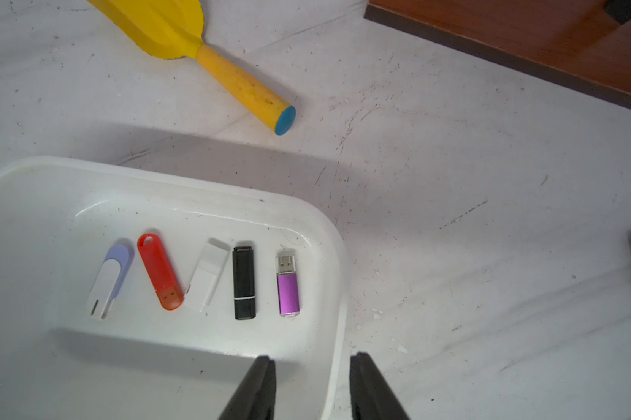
Laterally, the yellow scoop lies away from the gripper tips by 0.135 meters to the left.
Along the tool axis, the purple flash drive at pixel (286, 260) sits beyond the tool tip by 0.125 meters.
The side-to-side move that centers the gripper on the purple flash drive at pixel (286, 260) is 0.024 meters to the left.
The left/right displacement of the glossy black flash drive at pixel (243, 255) relative to the tool tip is 0.060 meters to the left.
